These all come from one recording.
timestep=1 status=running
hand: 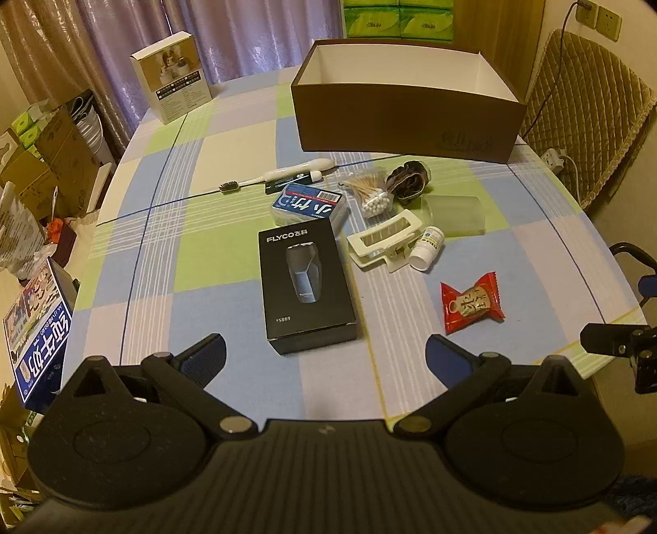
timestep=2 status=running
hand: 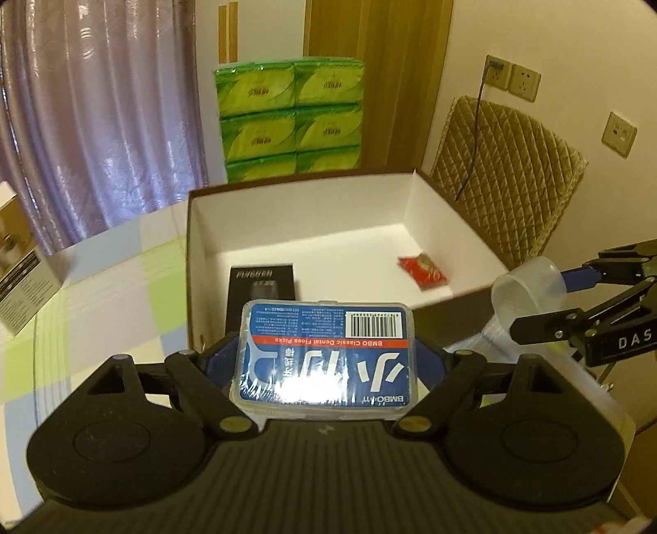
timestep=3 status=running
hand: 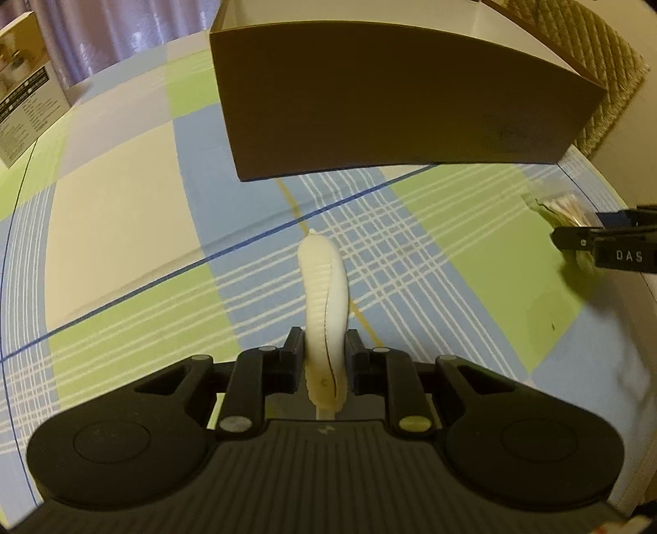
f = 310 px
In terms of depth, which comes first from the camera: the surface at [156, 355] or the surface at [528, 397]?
The surface at [528, 397].
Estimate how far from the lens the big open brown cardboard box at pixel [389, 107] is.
7.2 inches.
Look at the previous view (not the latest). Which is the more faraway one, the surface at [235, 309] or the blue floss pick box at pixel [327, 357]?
The surface at [235, 309].
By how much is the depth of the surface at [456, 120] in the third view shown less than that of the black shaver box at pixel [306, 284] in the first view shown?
3.8 inches.
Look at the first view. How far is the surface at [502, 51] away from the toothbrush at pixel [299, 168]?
39.6 inches.
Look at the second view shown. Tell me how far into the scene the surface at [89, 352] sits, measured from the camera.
11.9 inches.
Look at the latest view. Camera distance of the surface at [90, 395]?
5.5 inches.
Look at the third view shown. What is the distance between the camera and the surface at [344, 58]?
5.7 inches.
